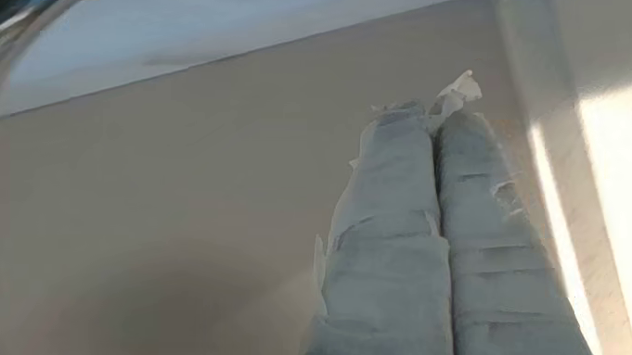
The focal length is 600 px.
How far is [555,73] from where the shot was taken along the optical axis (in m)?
0.503

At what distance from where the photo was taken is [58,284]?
21.92 inches

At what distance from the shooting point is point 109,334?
0.552m

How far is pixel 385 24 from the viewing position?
0.513 meters

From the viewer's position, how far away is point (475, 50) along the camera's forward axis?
51.0cm

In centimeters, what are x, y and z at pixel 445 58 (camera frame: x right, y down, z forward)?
(11.5, -10.4, 51.4)

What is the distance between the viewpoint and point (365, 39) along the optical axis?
0.519 m

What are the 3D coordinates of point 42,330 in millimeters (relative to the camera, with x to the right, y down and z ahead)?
(-246, 138, 566)

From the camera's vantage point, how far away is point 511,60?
1.656ft

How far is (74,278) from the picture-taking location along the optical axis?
1.816 feet

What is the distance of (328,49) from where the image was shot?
1.728 feet
